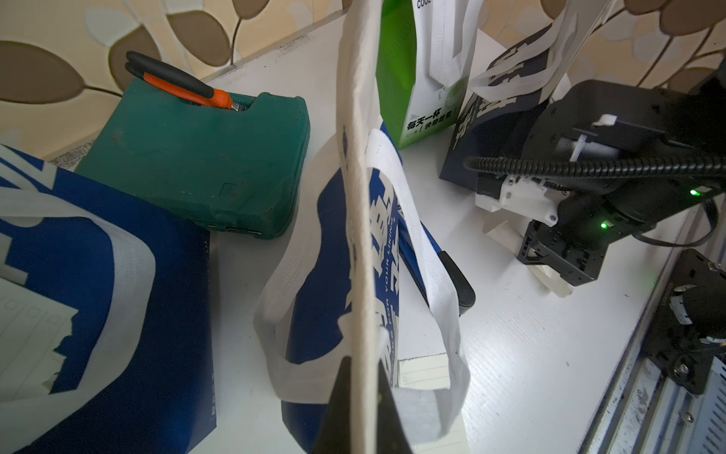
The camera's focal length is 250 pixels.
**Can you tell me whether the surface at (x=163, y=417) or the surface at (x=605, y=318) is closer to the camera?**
The surface at (x=163, y=417).

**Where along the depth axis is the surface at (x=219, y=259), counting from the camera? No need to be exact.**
32 centimetres.

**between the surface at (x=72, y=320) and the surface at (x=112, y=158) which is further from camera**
The surface at (x=112, y=158).

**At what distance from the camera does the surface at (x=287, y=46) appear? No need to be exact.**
48 centimetres.

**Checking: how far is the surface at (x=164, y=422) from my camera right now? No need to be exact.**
19 centimetres.

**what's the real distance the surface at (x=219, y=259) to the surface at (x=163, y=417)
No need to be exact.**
17 centimetres.

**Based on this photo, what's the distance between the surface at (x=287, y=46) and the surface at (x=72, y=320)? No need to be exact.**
50 centimetres.

